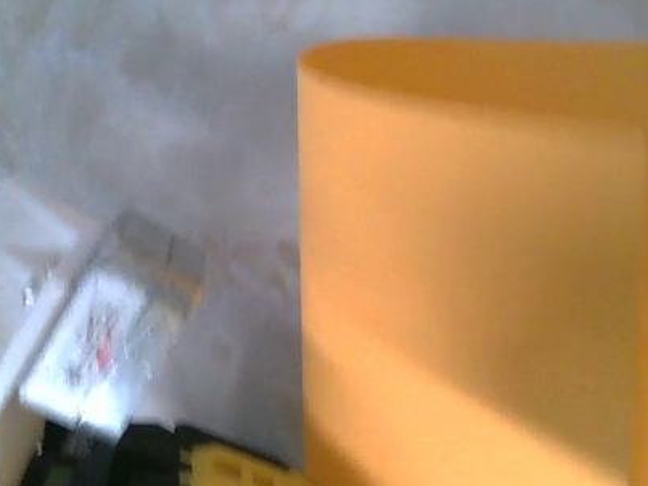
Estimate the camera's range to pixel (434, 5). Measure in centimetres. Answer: Close to 16.4 centimetres.
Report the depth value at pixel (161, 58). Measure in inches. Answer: The depth is 9.1 inches.
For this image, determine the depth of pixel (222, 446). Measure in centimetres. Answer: I'd estimate 18.8 centimetres.
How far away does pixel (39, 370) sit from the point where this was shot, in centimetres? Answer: Its depth is about 12.5 centimetres.
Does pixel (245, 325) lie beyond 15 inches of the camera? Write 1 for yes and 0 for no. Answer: 0
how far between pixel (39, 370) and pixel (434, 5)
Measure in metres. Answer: Approximately 0.127 metres.
